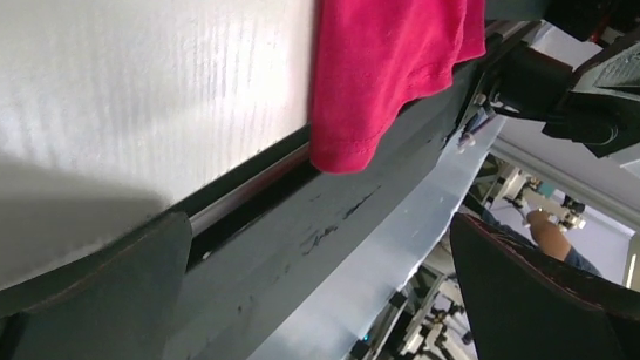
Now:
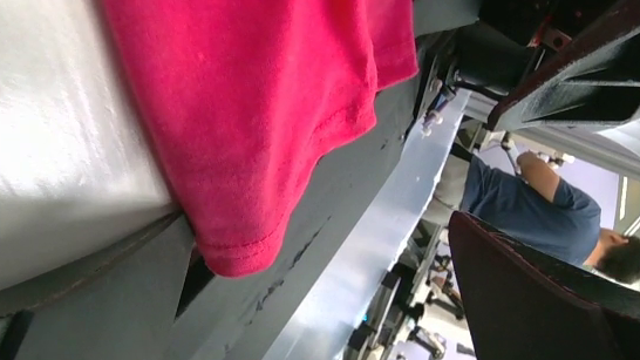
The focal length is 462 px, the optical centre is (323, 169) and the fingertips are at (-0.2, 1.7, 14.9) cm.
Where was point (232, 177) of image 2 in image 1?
[365, 73]
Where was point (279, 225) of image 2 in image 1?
[377, 135]
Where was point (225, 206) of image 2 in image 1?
[350, 100]
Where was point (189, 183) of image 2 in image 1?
[332, 73]
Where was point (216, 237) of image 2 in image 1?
[334, 128]
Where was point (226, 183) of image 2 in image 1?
[359, 78]
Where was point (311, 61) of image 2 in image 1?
[421, 11]
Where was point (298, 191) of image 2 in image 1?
[389, 120]
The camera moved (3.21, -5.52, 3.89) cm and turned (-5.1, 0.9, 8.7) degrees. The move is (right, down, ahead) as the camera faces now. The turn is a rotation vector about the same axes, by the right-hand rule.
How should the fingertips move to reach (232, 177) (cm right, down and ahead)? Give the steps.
Match in image 1: (365, 73)
Lens distortion: small
With the camera's turn undone = (365, 73) rotated by (5.1, -0.9, -8.7) degrees = (340, 25)
Shift in y = 25 - 177 = -152 px
Pixels from centre = 25 - 169 = -144 px
Depth = (focal length * move down - pixels from centre * move ahead) / shift = (462 * (-5.52) - (-144) * 3.89) / (-152) = (-2550.24 - (-560.16)) / (-152) = -1990.08 / (-152) = 13.1 cm
Right of the camera = (x - centre x) * depth / focal length = (232 - 323) * 13.1 / 462 = -2.6 cm
Down from the camera = (y - centre y) * depth / focal length = (177 - 169) * 13.1 / 462 = 0.2 cm
Offset = (right, down, depth) - fingertips = (-2.6, 0.2, 13.1) - (-0.2, 1.7, 14.9) = (-2.4, -1.5, -1.8) cm
Would closing now pinch that exact spot? no
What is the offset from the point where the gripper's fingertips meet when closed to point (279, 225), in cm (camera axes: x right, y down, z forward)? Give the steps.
Match in image 1: (377, 135)
Lens distortion: small
With the camera's turn undone = (377, 135) rotated by (5.1, -0.9, -8.7) degrees = (361, 86)
Shift in y = 86 - 225 = -139 px
Pixels from centre = 86 - 169 = -83 px
Depth = (focal length * move down - pixels from centre * move ahead) / shift = (462 * (-5.52) - (-83) * 3.89) / (-139) = (-2550.24 - (-322.87)) / (-139) = -2227.37 / (-139) = 16.0 cm
Right of the camera = (x - centre x) * depth / focal length = (279 - 323) * 16.0 / 462 = -1.5 cm
Down from the camera = (y - centre y) * depth / focal length = (225 - 169) * 16.0 / 462 = 1.9 cm
Offset = (right, down, depth) - fingertips = (-1.5, 1.9, 16.0) - (-0.2, 1.7, 14.9) = (-1.3, 0.2, 1.1) cm
Would closing now pinch that exact spot? yes
